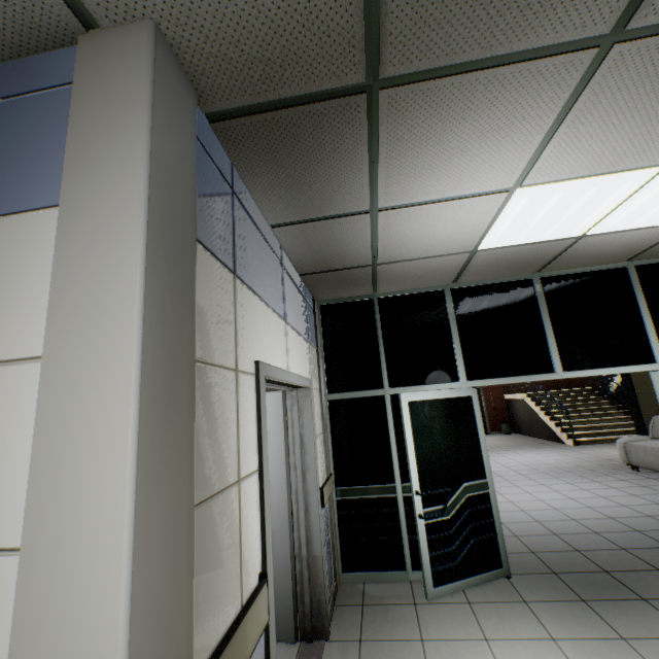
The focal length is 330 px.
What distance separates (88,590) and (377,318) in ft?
12.3

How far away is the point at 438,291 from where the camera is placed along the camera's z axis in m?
4.24

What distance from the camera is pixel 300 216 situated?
2453mm

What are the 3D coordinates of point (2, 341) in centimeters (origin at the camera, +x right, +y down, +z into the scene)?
(-99, 4, 99)

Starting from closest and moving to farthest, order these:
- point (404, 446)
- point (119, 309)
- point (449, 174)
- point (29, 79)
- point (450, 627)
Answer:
point (119, 309)
point (29, 79)
point (449, 174)
point (450, 627)
point (404, 446)

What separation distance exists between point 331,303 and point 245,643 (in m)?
3.50

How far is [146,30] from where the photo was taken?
3.81 feet

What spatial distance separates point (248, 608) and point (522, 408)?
1580 cm

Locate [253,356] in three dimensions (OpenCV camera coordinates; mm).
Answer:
(-428, 154, 1862)

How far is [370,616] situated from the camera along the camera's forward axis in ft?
9.95

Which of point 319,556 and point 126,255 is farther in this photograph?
point 319,556

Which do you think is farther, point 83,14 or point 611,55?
point 611,55

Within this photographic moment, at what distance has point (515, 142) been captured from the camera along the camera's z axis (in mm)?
1910

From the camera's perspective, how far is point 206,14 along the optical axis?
3.85 ft

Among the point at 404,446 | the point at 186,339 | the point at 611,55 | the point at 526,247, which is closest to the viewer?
the point at 186,339

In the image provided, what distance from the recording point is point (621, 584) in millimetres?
3174

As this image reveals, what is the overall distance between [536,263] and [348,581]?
416 cm

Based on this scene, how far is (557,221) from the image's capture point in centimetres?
287

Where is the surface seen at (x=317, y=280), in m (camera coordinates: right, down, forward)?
(-0.13, -0.55, 3.71)

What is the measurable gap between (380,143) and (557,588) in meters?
4.26

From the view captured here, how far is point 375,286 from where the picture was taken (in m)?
4.11

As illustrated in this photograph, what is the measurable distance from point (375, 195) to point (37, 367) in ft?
6.77

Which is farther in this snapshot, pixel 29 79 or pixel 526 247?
pixel 526 247
